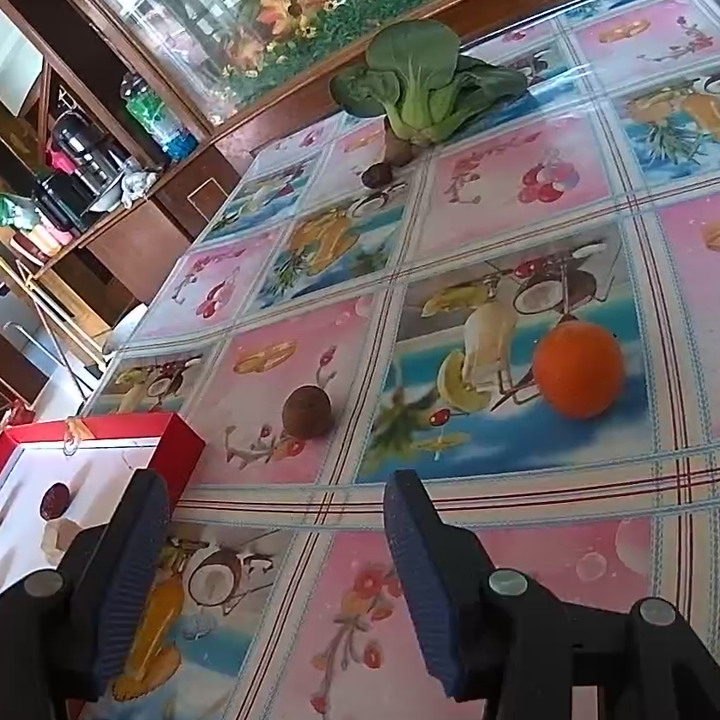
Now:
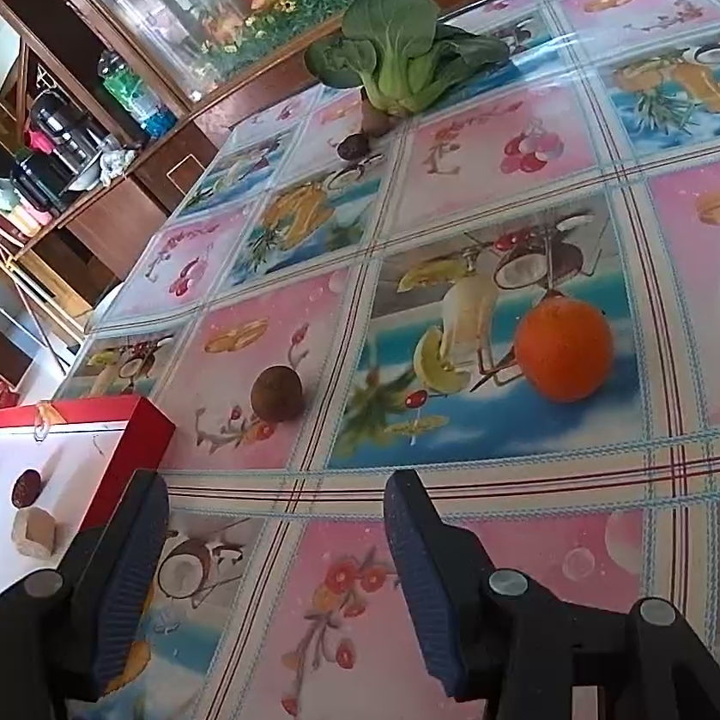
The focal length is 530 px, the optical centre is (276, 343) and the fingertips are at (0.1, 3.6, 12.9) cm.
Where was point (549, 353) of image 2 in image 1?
[563, 373]
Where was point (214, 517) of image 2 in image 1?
[244, 528]
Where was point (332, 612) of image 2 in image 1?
[360, 616]
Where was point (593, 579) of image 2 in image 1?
[604, 581]
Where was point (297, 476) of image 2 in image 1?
[326, 490]
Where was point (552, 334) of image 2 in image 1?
[566, 355]
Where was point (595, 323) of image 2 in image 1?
[606, 345]
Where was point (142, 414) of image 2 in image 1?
[173, 430]
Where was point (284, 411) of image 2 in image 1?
[313, 429]
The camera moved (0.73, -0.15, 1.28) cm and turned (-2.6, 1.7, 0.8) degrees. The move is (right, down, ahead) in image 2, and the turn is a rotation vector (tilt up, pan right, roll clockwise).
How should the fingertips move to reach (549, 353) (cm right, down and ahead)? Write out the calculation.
In image 1: (563, 373)
Lens distortion: too large to triangulate
Estimated depth: about 14.4 cm
Right of the camera: about 8.2 cm
Down from the camera: about 0.3 cm
From the fingertips = (right, down, depth) - fingertips = (8.2, 0.3, 14.4) - (0.1, 3.6, 12.9) = (8.1, -3.3, 1.5) cm
Is that point where the fingertips would close? no
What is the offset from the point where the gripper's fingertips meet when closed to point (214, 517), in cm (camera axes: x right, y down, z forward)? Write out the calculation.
In image 1: (244, 528)
Lens distortion: too large to triangulate
Estimated depth: about 22.8 cm
Right of the camera: about -2.8 cm
Down from the camera: about 7.8 cm
From the fingertips = (right, down, depth) - fingertips = (-2.8, 7.8, 22.8) - (0.1, 3.6, 12.9) = (-2.9, 4.2, 9.9) cm
Is that point where the fingertips would close? no
